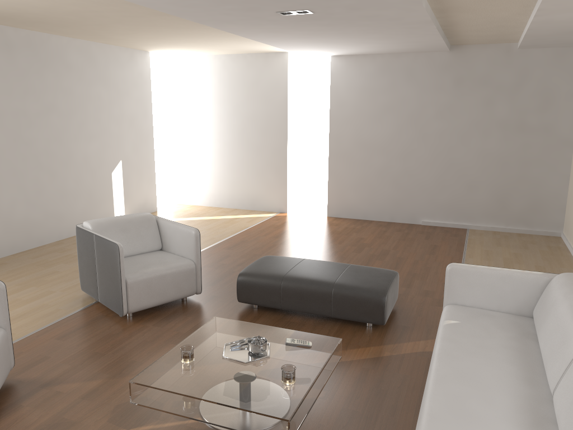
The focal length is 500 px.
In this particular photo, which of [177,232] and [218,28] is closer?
[177,232]

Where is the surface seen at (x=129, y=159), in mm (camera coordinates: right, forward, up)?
(-2430, 7682, 853)

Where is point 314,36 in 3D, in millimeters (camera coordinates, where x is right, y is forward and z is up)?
(320, 5611, 2022)

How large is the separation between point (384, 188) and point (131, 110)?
13.4ft

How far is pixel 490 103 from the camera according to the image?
22.6 ft

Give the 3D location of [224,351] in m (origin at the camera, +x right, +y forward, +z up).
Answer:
(-0.36, 2.90, -0.80)

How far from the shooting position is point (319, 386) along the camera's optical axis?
8.79 feet

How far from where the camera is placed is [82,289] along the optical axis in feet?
14.9

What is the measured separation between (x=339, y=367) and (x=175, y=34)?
4587 mm

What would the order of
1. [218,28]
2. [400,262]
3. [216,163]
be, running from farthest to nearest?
[216,163] → [400,262] → [218,28]

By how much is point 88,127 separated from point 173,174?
2.34 meters

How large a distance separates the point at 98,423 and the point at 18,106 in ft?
14.5

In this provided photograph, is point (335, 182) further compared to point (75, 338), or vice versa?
point (335, 182)

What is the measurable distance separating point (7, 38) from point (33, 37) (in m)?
0.37

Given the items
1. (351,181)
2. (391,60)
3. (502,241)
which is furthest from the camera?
(351,181)

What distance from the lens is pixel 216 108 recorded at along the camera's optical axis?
333 inches

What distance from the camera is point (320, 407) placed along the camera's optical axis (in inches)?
113

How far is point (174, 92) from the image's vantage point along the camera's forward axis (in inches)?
342

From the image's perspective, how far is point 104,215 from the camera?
7271 mm

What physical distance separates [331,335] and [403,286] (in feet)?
4.44

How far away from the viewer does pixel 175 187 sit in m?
9.07

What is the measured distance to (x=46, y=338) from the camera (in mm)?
3722

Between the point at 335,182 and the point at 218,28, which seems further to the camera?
the point at 335,182
